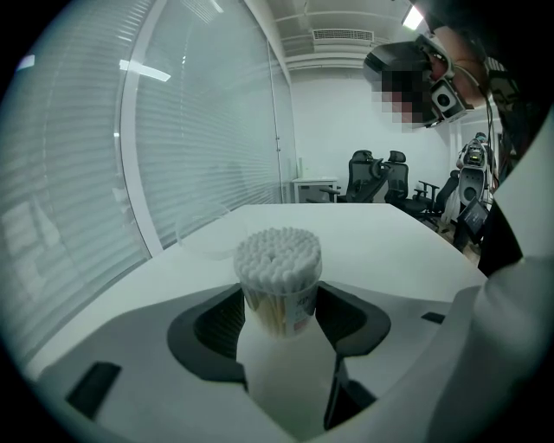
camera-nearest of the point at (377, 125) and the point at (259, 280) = The point at (259, 280).
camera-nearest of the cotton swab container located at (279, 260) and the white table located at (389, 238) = The cotton swab container.
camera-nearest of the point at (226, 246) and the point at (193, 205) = The point at (226, 246).
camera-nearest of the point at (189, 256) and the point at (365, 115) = The point at (189, 256).
